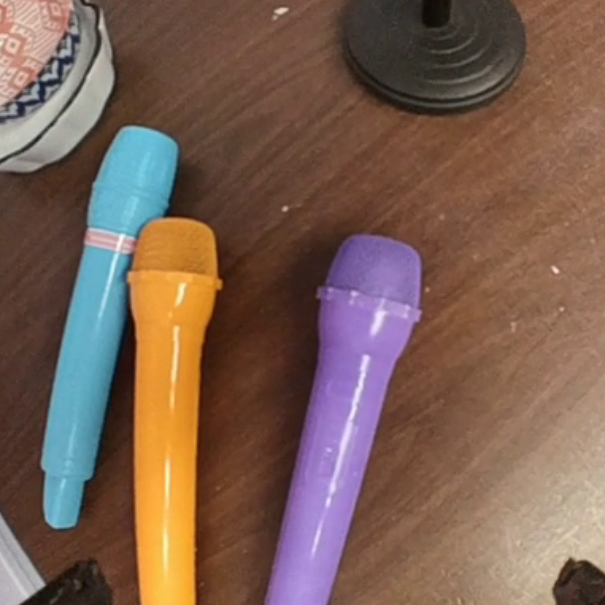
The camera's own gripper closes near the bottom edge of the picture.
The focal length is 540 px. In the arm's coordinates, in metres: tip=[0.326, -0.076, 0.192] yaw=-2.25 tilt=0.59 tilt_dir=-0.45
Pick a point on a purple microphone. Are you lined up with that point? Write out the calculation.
Purple microphone: at (369, 297)
Spot straight below the gripper: (386, 475)
Error right in the image ≈ -0.004 m
Error up in the image ≈ 0.085 m
Image right, in the arm's axes = (cos(yaw), sin(yaw)) = (cos(-2.25), sin(-2.25)) = (-0.628, -0.778)
Image up, in the arm's axes = (-sin(yaw), cos(yaw)) = (0.778, -0.628)
Move = error right × image right + error up × image up = -0.004 × (-0.628, -0.778) + 0.085 × (0.778, -0.628) = (0.069, -0.050) m
Target = tip + move = (0.326, -0.076) + (0.069, -0.050) = (0.395, -0.126) m
Distance to move = √(0.069² + (-0.050)²) = 0.085 m
Lined up (within 0.02 m)? 0.085 ≥ 0.02, so no
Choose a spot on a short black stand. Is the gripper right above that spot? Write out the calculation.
Short black stand: at (432, 35)
Spot straight below the gripper: (386, 475)
Error right in the image ≈ 0.034 m
Error up in the image ≈ 0.243 m
Image right, in the arm's axes = (cos(yaw), sin(yaw)) = (cos(-2.25), sin(-2.25)) = (-0.628, -0.778)
Image up, in the arm's axes = (-sin(yaw), cos(yaw)) = (0.778, -0.628)
Move = error right × image right + error up × image up = 0.034 × (-0.628, -0.778) + 0.243 × (0.778, -0.628) = (0.168, -0.179) m
Target = tip + move = (0.326, -0.076) + (0.168, -0.179) = (0.494, -0.255) m
Distance to move = √(0.168² + (-0.179)²) = 0.245 m
Lined up (within 0.02 m)? 0.245 ≥ 0.02, so no
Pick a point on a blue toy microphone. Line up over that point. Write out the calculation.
Blue toy microphone: at (132, 188)
Spot straight below the gripper: (386, 475)
Error right in the image ≈ -0.130 m
Error up in the image ≈ 0.150 m
Image right, in the arm's axes = (cos(yaw), sin(yaw)) = (cos(-2.25), sin(-2.25)) = (-0.628, -0.778)
Image up, in the arm's axes = (-sin(yaw), cos(yaw)) = (0.778, -0.628)
Move = error right × image right + error up × image up = -0.130 × (-0.628, -0.778) + 0.150 × (0.778, -0.628) = (0.198, 0.007) m
Target = tip + move = (0.326, -0.076) + (0.198, 0.007) = (0.524, -0.069) m
Distance to move = √(0.198² + 0.007²) = 0.198 m
Lined up already (within 0.02 m)? 0.198 ≥ 0.02, so no
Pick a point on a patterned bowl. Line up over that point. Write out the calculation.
Patterned bowl: at (5, 40)
Spot straight below the gripper: (386, 475)
Error right in the image ≈ -0.261 m
Error up in the image ≈ 0.287 m
Image right, in the arm's axes = (cos(yaw), sin(yaw)) = (cos(-2.25), sin(-2.25)) = (-0.628, -0.778)
Image up, in the arm's axes = (-sin(yaw), cos(yaw)) = (0.778, -0.628)
Move = error right × image right + error up × image up = -0.261 × (-0.628, -0.778) + 0.287 × (0.778, -0.628) = (0.387, 0.023) m
Target = tip + move = (0.326, -0.076) + (0.387, 0.023) = (0.713, -0.053) m
Distance to move = √(0.387² + 0.023²) = 0.388 m
Lined up already (within 0.02 m)? 0.388 ≥ 0.02, so no
